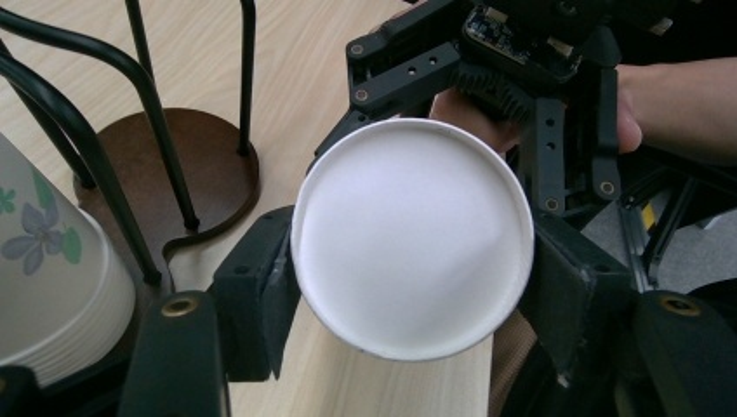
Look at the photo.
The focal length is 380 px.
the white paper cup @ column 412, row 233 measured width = 49 millimetres
